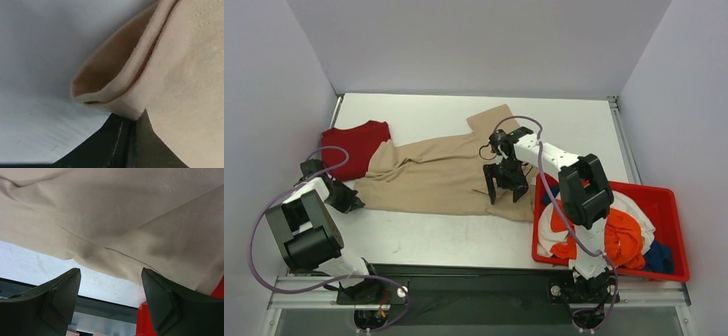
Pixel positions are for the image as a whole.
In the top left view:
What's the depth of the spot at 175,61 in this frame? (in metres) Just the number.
0.133
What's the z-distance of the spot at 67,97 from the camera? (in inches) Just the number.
5.4
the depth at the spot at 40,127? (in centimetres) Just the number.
14.3
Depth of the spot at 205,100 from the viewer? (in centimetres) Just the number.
15.7
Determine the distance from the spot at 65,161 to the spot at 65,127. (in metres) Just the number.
0.066
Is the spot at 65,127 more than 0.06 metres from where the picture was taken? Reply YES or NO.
YES
